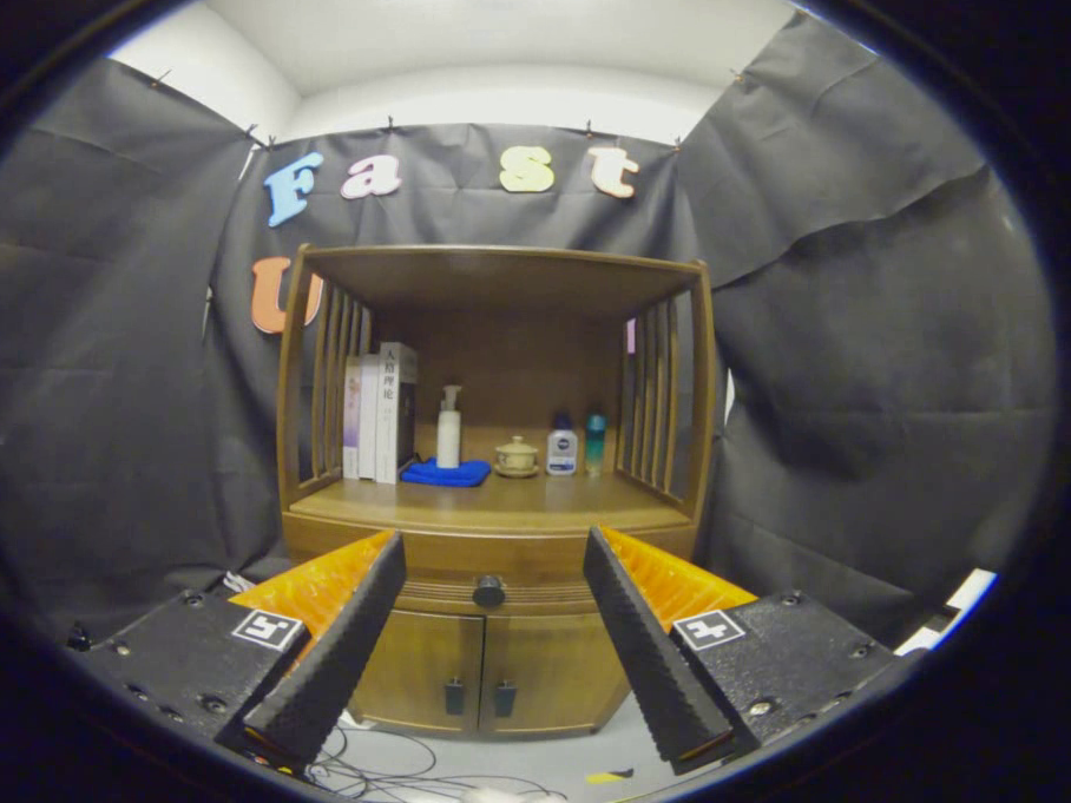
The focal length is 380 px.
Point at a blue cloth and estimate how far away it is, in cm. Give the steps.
Pixel: (424, 474)
Opposite edges: (406, 470), (487, 474)
Size in pixels = sqrt((487 - 406)**2 + (474 - 470)**2) = 81 px
Physical size ~ 14.3 cm
Distance = focal length * physical size / size in pixels = 380 * 14.3 / 81 = 67.1 cm
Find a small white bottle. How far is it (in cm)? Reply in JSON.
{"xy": [449, 421], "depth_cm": 72.8}
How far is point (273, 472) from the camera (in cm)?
104.7
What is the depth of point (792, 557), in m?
0.587
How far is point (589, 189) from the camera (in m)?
1.160
